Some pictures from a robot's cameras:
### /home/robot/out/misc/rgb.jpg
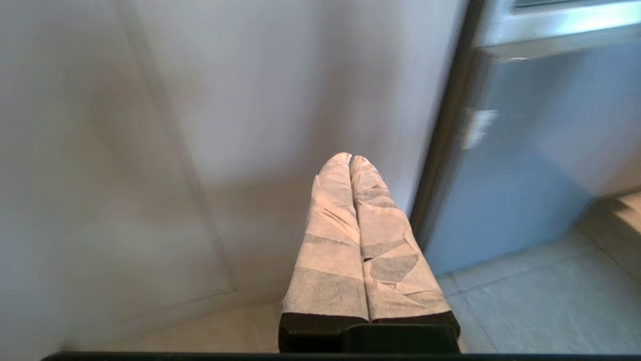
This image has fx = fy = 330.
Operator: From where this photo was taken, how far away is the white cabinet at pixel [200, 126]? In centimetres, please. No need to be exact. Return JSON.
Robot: {"answer_cm": 59}
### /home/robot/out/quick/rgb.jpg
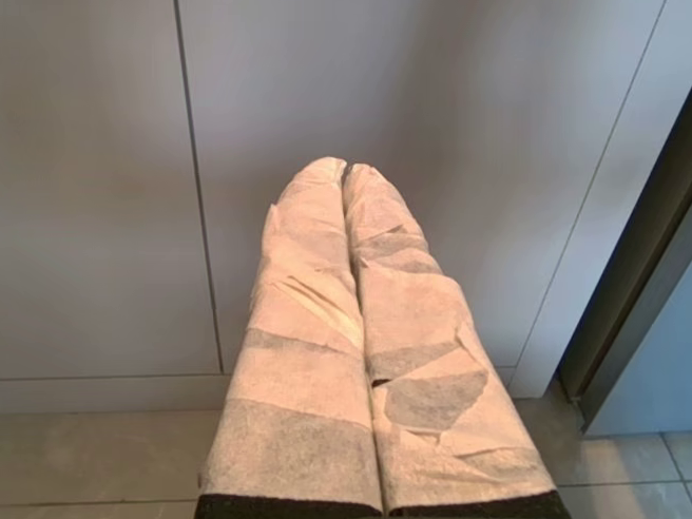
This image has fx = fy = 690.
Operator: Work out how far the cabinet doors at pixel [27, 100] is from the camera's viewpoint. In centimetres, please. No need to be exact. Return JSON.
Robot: {"answer_cm": 68}
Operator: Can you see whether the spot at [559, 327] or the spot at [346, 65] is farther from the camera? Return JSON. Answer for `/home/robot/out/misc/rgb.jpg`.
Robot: {"answer": "spot at [559, 327]"}
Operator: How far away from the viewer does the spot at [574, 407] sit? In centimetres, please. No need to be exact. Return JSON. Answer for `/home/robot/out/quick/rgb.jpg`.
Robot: {"answer_cm": 123}
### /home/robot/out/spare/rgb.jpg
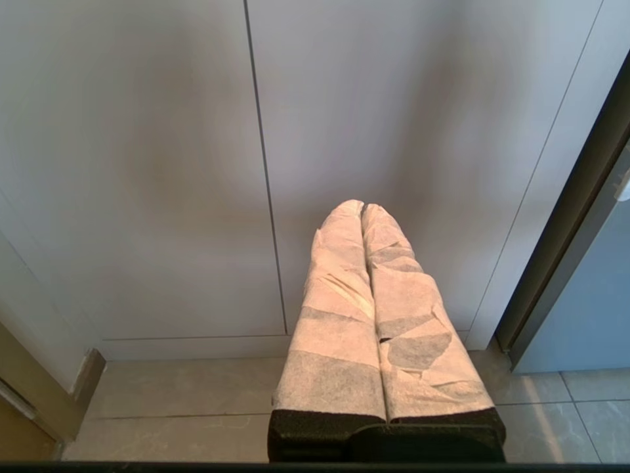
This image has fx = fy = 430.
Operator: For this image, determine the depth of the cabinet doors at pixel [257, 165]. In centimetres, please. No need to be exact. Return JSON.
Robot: {"answer_cm": 73}
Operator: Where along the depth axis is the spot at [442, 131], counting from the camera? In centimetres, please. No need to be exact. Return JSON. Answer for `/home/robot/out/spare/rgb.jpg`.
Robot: {"answer_cm": 69}
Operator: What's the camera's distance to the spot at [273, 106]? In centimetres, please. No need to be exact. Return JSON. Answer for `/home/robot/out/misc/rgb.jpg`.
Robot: {"answer_cm": 60}
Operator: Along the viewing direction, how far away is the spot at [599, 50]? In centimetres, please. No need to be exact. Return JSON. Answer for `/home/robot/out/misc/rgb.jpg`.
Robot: {"answer_cm": 61}
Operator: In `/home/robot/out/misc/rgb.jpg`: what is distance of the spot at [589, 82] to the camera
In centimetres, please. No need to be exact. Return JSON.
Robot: {"answer_cm": 67}
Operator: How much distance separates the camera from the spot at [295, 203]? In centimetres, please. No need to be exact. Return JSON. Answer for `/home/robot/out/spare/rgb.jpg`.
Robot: {"answer_cm": 79}
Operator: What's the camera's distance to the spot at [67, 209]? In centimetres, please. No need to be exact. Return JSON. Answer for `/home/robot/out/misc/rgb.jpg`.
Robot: {"answer_cm": 64}
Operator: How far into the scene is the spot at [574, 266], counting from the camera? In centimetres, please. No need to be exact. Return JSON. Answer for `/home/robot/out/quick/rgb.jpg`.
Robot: {"answer_cm": 97}
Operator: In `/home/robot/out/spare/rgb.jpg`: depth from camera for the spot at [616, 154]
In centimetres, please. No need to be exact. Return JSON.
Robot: {"answer_cm": 70}
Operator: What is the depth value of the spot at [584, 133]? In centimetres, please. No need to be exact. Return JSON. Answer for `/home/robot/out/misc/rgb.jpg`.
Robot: {"answer_cm": 79}
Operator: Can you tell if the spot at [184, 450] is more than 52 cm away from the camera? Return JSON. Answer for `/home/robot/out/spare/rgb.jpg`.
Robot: {"answer": true}
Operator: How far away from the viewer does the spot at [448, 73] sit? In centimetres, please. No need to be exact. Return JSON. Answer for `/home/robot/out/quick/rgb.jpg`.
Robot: {"answer_cm": 72}
